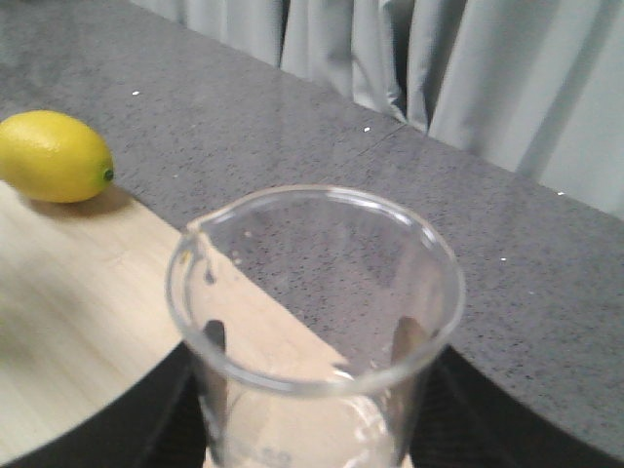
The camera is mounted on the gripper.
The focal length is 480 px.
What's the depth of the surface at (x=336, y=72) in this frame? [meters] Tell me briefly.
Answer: The camera sees the surface at (x=336, y=72) at a depth of 0.606 m.
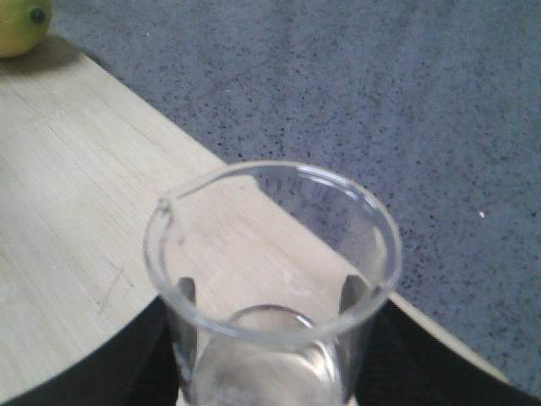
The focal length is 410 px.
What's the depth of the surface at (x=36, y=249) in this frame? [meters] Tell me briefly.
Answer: The camera sees the surface at (x=36, y=249) at a depth of 0.170 m.
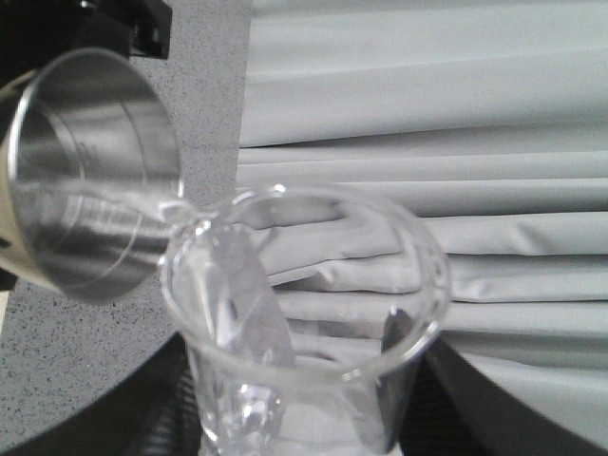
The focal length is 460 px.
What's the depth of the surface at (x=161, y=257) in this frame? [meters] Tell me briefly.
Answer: The camera sees the surface at (x=161, y=257) at a depth of 0.080 m.
